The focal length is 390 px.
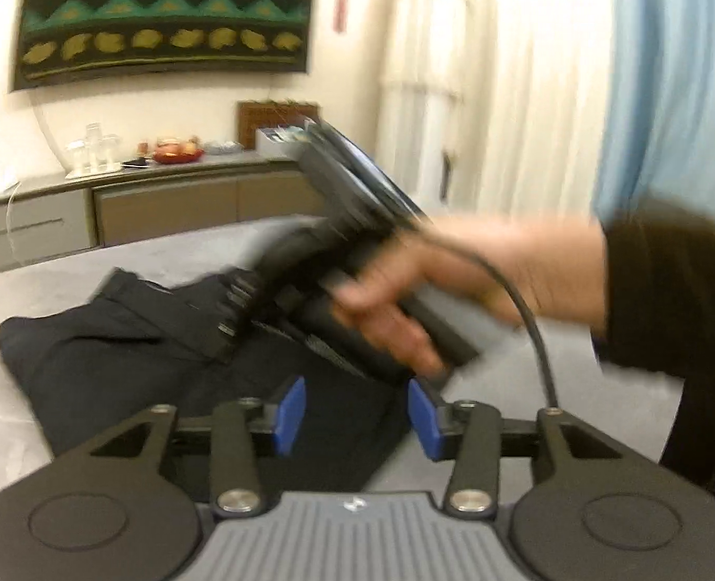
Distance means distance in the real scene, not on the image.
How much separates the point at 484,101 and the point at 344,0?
940 mm

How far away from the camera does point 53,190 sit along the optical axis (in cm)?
104.0

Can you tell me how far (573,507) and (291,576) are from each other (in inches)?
1.93

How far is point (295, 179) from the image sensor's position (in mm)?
1611

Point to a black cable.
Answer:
(532, 317)

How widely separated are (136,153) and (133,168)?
290 mm

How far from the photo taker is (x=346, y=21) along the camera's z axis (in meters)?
1.765

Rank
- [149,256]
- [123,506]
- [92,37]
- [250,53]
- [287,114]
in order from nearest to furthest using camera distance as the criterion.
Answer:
[123,506]
[149,256]
[92,37]
[250,53]
[287,114]

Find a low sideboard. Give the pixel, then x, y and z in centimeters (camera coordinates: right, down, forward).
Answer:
(92, 212), at (-95.6, -28.7, 116.4)

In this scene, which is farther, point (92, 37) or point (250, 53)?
point (250, 53)

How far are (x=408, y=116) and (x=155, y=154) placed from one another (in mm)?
1219

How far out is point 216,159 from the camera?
4.750 ft

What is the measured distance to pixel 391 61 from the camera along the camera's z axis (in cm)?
176.5

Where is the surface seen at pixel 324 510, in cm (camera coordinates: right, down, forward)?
(-0.6, 3.7, 5.9)

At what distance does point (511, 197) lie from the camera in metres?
1.921

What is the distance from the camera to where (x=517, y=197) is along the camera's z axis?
73.00 inches

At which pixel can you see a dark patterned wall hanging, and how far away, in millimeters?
(165,13), 1176 millimeters

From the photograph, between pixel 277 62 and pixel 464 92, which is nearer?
pixel 277 62

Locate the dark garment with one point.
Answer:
(108,359)

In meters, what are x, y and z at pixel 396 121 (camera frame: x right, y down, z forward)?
(0.202, -0.864, 1.871)

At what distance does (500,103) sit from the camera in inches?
69.67

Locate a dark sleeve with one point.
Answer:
(679, 296)
